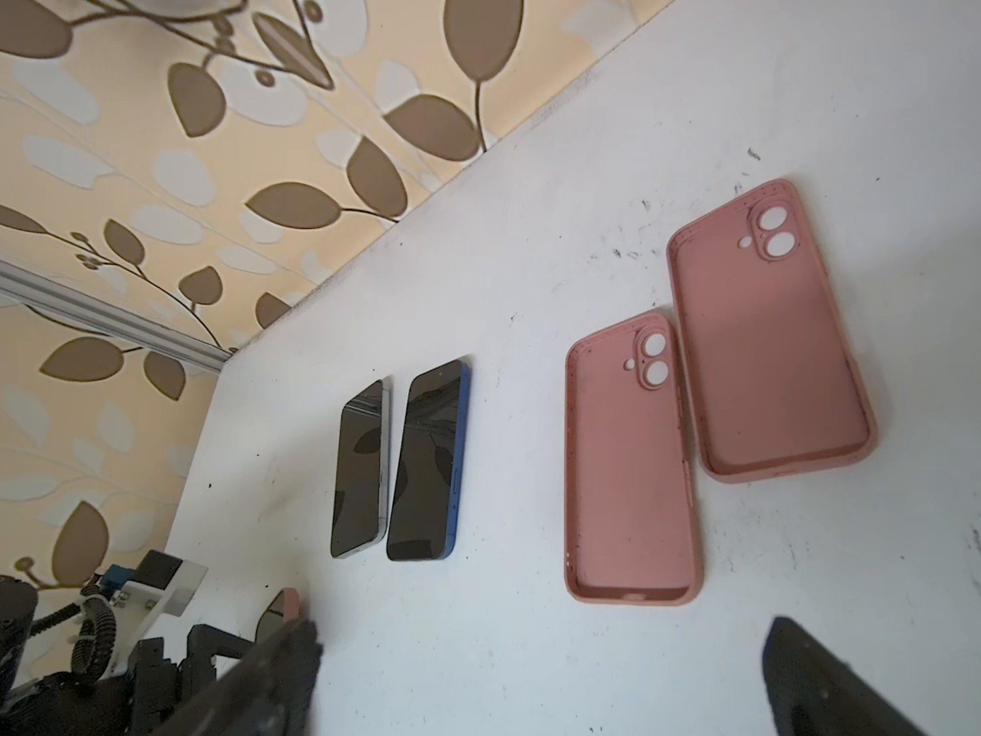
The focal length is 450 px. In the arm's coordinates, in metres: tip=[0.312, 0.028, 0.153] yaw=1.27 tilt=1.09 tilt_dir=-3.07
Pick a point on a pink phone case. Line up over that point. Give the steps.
Pink phone case: at (630, 515)
Where the gripper would land: (724, 649)
Error right in the picture ≈ -0.035 m
Error up in the picture ≈ 0.060 m
Picture right, in the arm's axes = (cos(yaw), sin(yaw)) = (cos(1.27), sin(1.27)) = (0.296, 0.955)
Picture up, in the arm's axes = (-sin(yaw), cos(yaw)) = (-0.955, 0.296)
Move = error right · picture right + error up · picture up = -0.035 · (0.296, 0.955) + 0.060 · (-0.955, 0.296) = (-0.068, -0.016) m
New position = tip + move = (0.312, 0.028) + (-0.068, -0.016) = (0.244, 0.012) m
Distance to move = √((-0.068)² + (-0.016)²) = 0.070 m
Lined up already (within 0.02 m)? 0.070 ≥ 0.02, so no
